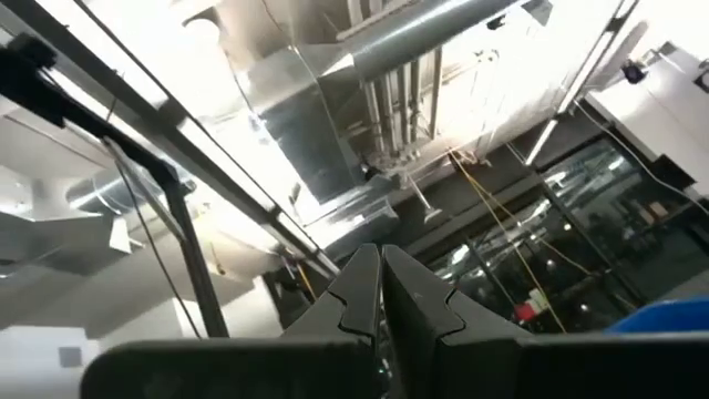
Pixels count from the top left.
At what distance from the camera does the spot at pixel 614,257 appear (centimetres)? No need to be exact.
Approximately 408cm.

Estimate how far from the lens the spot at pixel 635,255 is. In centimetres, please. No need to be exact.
The depth is 405cm.

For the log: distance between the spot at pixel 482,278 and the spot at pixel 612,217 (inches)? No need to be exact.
Roughly 65in in a straight line.

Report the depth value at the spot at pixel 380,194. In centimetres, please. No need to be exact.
It's about 408cm away.

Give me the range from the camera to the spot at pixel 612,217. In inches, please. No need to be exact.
The spot at pixel 612,217 sits about 165in away.

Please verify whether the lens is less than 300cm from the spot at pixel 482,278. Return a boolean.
false

